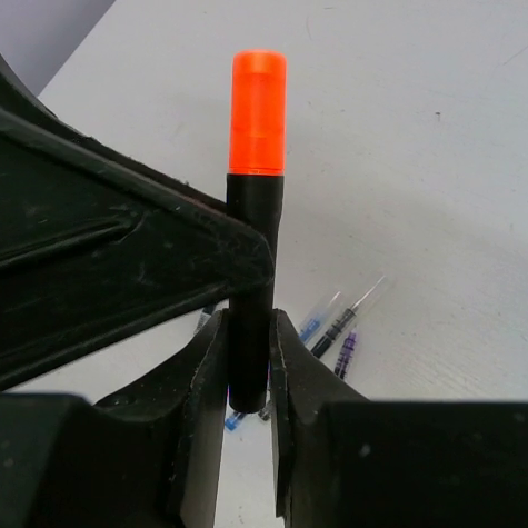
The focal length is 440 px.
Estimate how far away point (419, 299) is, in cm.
33.9
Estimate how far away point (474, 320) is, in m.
0.32
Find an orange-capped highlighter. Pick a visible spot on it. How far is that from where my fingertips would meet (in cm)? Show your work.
Where the fingertips would meet: pixel (250, 321), depth ≈ 14.9 cm
Orange-capped highlighter: pixel (258, 127), depth ≈ 11.5 cm
Ahead = object depth - fingertip depth = 11.5 - 14.9 = -3.4 cm
Right of the fingertips ≈ 0.3 cm
Down from the fingertips ≈ -5.5 cm
Distance = √(ahead² + right² + down²) = √((-3.4)² + 0.3² + (-5.5)²) = 6.5 cm
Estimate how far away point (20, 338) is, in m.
0.09
